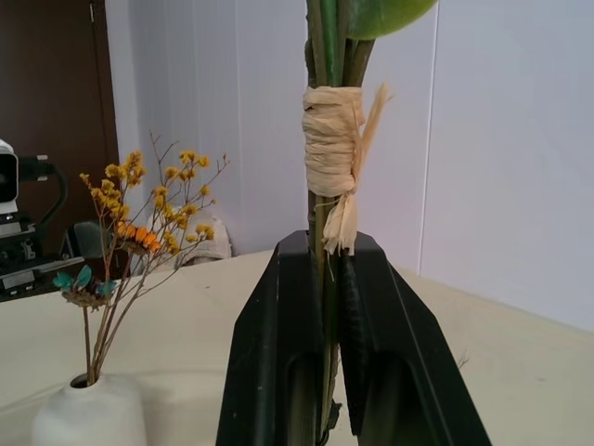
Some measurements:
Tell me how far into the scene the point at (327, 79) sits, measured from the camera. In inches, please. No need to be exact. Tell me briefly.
The range from the camera to the point at (327, 79) is 3 in.
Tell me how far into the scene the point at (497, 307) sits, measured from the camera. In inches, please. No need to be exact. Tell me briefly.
The range from the camera to the point at (497, 307) is 26 in.
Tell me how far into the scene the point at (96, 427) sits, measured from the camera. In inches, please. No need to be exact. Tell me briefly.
The range from the camera to the point at (96, 427) is 10 in.
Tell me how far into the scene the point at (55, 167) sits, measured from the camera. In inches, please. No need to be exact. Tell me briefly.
The range from the camera to the point at (55, 167) is 12 in.
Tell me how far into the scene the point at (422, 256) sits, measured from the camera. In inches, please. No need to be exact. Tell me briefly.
The range from the camera to the point at (422, 256) is 31 in.
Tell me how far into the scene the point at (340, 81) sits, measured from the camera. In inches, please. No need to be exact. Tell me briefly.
The range from the camera to the point at (340, 81) is 3 in.
